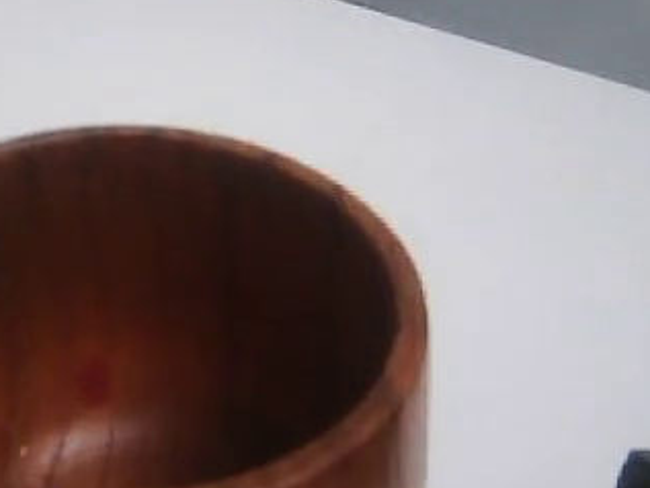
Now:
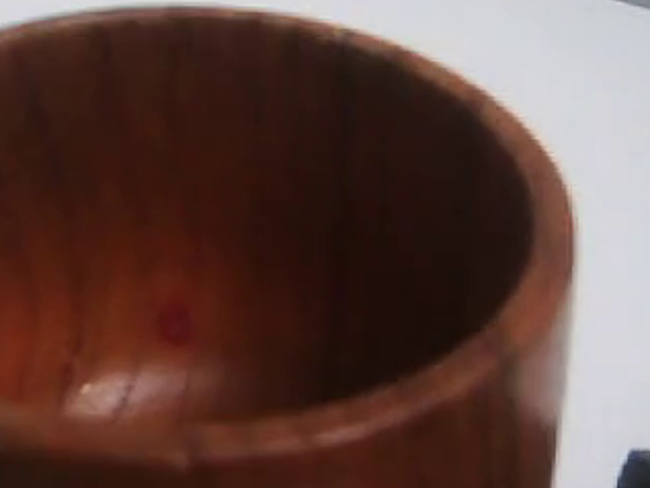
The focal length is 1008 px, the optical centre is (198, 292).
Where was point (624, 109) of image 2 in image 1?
[525, 159]
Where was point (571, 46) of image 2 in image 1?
[479, 99]
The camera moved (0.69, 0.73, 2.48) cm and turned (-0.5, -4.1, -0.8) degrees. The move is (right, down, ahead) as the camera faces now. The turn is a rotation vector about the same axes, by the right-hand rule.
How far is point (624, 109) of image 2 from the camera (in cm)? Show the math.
In image 1: (525, 159)
Lens distortion: small
Corrected for the turn = (525, 159) rotated by (0.5, 4.1, 0.8) degrees = (609, 152)
Shift in y = 152 - 109 = 43 px
Pixels from centre = 152 - 292 = -140 px
Depth = (focal length * move down - pixels from centre * move ahead) / shift = (1008 * 0.73 - (-140) * 2.48) / 43 = (735.84 - (-347.2)) / 43 = 1083.04 / 43 = 25.2 cm
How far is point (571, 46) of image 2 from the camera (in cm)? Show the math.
In image 1: (479, 99)
Lens distortion: small
Corrected for the turn = (479, 99) rotated by (0.5, 4.1, 0.8) degrees = (562, 90)
Shift in y = 90 - 46 = 44 px
Pixels from centre = 90 - 292 = -202 px
Depth = (focal length * move down - pixels from centre * move ahead) / shift = (1008 * 0.73 - (-202) * 2.48) / 44 = (735.84 - (-500.96)) / 44 = 1236.8 / 44 = 28.1 cm
